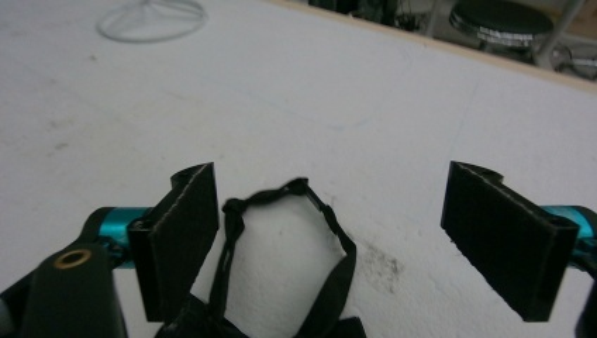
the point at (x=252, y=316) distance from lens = 15.8 cm.
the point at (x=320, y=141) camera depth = 25.0 cm.
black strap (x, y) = (x=282, y=254)
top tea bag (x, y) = Not in view.
